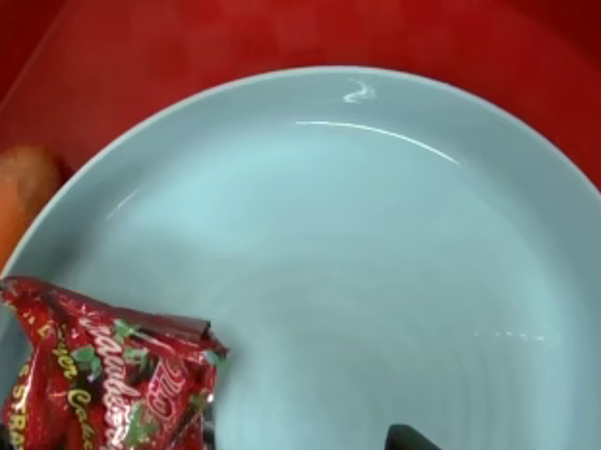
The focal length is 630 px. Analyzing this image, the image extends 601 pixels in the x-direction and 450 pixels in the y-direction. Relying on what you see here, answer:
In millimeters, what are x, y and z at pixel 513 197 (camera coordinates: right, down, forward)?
(57, -7, 182)

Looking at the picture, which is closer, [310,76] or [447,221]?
[310,76]

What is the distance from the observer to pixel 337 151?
0.174m

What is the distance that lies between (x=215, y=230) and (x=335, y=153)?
0.039 metres

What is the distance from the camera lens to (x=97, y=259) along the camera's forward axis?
0.159m

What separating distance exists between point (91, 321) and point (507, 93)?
13.5 cm

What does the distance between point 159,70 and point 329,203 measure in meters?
0.059

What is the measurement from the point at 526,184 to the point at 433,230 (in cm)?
2.7

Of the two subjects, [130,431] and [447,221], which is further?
[447,221]

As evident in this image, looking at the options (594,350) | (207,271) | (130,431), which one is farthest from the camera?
(594,350)

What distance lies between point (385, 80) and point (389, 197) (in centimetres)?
3.3

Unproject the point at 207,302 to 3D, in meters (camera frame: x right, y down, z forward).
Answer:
(-0.025, 0.021, 0.168)

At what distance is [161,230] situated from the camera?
0.538 ft

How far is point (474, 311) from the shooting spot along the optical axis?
7.37 inches

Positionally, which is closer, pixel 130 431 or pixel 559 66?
pixel 130 431

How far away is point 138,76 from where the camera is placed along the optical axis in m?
0.167

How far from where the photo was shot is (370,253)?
180 millimetres

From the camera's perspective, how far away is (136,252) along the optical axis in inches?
6.40

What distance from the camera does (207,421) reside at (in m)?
0.162

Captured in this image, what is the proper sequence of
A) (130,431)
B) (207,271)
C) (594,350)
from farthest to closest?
(594,350)
(207,271)
(130,431)

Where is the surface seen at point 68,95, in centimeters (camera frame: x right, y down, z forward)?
(-6.2, -3.5, 16.2)

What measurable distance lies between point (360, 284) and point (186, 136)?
0.064 m

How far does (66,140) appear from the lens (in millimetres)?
162
